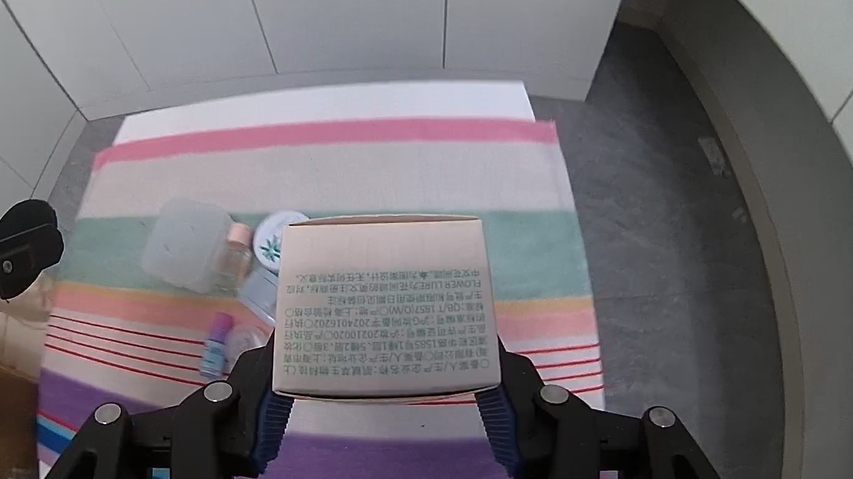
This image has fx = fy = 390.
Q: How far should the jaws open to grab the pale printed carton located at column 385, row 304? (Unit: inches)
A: Probably around 1.9 inches.
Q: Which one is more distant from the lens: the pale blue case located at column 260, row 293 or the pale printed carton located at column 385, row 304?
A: The pale blue case is further away.
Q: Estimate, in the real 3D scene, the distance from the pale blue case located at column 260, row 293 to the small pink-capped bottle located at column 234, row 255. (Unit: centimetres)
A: Roughly 4.4 centimetres.
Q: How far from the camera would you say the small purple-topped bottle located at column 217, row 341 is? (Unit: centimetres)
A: About 28.6 centimetres from the camera.
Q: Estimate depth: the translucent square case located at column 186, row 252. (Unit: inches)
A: It's roughly 12.4 inches from the lens.
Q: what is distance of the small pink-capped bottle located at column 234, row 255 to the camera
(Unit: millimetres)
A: I'd estimate 322 millimetres.
